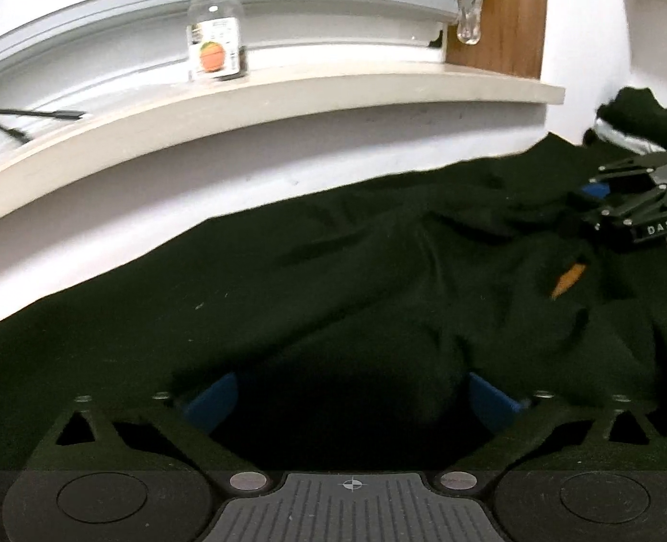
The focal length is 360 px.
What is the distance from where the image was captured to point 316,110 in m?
0.228

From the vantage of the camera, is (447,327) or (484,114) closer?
(447,327)

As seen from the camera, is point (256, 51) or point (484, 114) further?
point (484, 114)

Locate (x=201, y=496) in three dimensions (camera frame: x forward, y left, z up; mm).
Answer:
(53, 25, -40)

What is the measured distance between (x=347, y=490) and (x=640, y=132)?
810mm

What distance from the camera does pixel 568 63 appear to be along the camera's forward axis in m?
0.426

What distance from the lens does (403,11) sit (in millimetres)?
332

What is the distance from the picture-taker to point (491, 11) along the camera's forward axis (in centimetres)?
32.7

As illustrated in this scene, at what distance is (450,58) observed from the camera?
41.3cm

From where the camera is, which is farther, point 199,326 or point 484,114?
point 484,114

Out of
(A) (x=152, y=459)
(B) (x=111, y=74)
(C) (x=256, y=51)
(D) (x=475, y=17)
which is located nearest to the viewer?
(A) (x=152, y=459)

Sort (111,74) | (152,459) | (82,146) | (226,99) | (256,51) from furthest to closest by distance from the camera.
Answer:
(256,51) > (111,74) > (226,99) > (82,146) > (152,459)

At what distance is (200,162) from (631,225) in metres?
0.315

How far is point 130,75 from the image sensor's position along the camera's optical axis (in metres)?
0.236

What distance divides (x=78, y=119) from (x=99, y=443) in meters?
0.200

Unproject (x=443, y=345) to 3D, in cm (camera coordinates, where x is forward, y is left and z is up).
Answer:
(15.3, -4.9, -3.3)

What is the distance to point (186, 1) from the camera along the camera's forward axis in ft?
0.677

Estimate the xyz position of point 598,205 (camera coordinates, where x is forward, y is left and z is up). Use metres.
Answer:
(0.234, -0.216, 0.057)

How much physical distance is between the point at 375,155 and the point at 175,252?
0.212 m

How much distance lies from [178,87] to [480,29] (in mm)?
363

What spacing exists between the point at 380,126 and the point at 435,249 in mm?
164

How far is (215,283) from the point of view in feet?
0.607

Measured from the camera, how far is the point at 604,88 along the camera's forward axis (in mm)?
536
